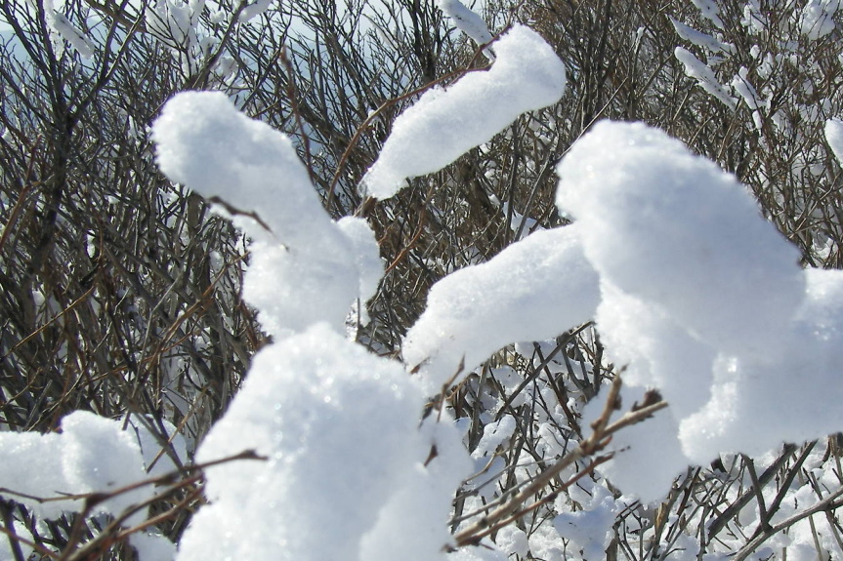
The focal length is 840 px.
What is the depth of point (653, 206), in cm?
31.5
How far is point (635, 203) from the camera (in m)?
0.314
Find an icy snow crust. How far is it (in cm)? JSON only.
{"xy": [468, 112], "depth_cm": 50.1}
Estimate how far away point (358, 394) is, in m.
0.339
